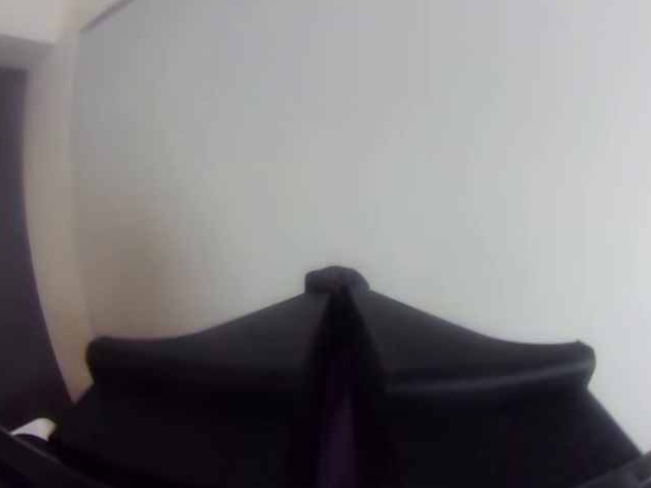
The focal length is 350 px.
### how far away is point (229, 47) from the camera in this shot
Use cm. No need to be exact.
Maybe 61 cm.

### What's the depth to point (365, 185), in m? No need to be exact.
It's 0.56 m away.

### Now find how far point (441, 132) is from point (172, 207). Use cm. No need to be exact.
Somewhere around 58 cm.

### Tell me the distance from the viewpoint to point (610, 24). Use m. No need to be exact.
Around 0.35 m.

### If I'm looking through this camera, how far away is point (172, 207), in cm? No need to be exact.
It's 73 cm away.

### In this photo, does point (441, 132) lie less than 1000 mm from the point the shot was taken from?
Yes

